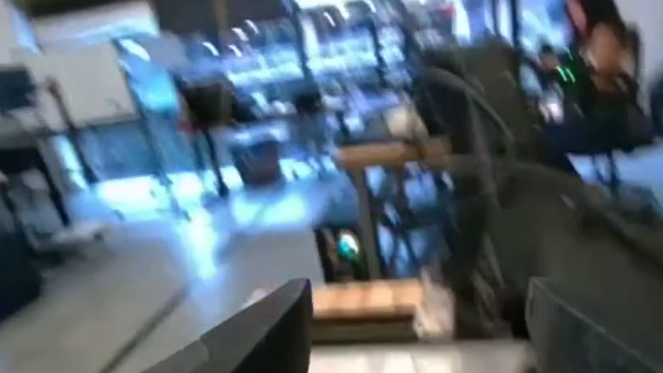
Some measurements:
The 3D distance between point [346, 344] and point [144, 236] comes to 3.94 m.
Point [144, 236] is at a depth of 4.26 m.
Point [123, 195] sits 5.18 m from the camera.
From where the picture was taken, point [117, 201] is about 5.09 m away.
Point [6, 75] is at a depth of 3.57 m.
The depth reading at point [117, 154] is 5.16 m.
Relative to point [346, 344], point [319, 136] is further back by 4.22 m.
